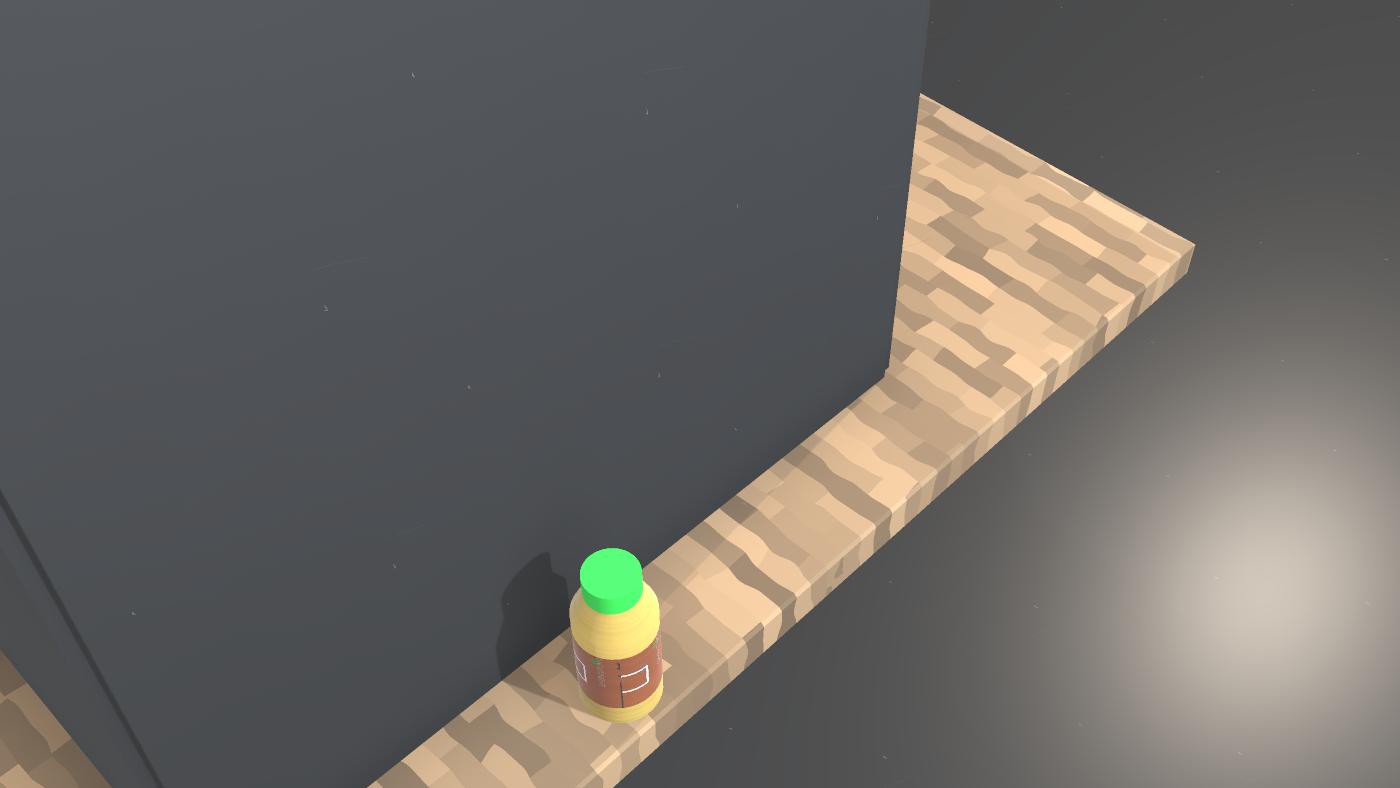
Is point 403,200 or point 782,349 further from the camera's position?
point 782,349

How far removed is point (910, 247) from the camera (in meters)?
1.062

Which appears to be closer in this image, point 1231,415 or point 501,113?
point 501,113

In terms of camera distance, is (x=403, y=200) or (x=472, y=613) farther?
(x=472, y=613)

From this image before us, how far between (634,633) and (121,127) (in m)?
0.378

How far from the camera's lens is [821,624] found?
1.759 metres

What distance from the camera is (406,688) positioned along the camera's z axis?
2.548ft

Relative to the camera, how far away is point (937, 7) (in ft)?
8.327

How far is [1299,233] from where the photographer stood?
7.135ft

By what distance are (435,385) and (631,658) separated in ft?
0.638

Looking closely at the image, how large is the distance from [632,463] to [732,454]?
9.2cm

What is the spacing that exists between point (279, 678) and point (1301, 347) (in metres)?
1.654

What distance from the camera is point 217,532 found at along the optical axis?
2.015 ft

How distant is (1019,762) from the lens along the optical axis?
1643mm

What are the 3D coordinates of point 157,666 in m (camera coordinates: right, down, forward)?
(-0.217, 0.109, 0.632)

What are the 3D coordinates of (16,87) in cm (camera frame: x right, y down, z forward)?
(-19.4, -8.7, 45.0)

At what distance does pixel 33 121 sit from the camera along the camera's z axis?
46.0cm
